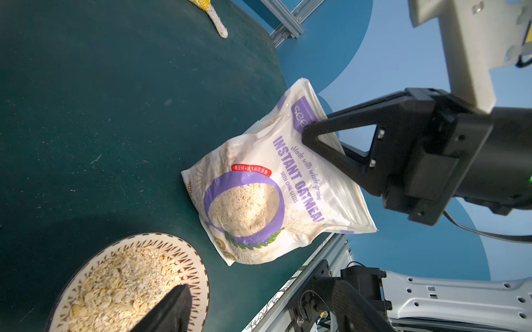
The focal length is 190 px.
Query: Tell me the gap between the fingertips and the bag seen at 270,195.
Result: approx. 0.096 meters
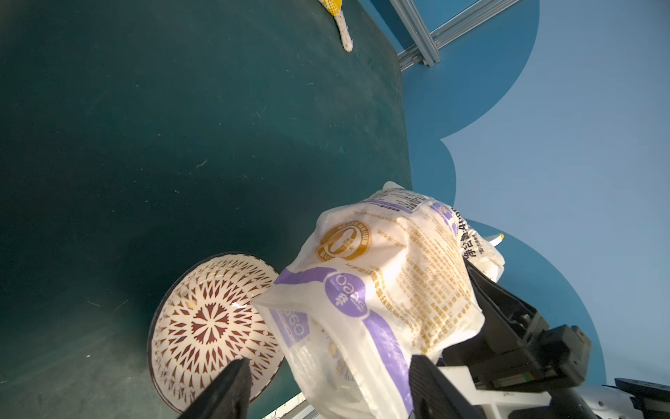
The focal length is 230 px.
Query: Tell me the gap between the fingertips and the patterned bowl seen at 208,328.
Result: approx. 0.158 meters
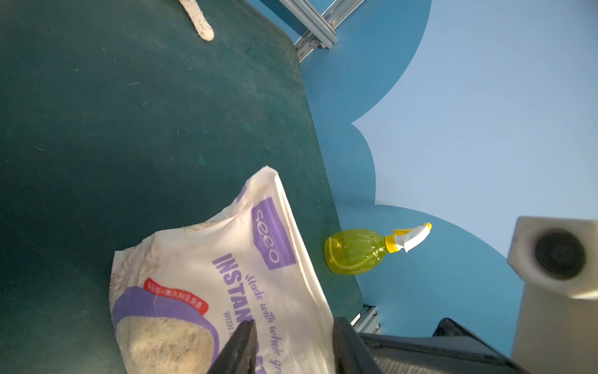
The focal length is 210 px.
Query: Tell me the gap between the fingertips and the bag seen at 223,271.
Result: approx. 0.053 meters
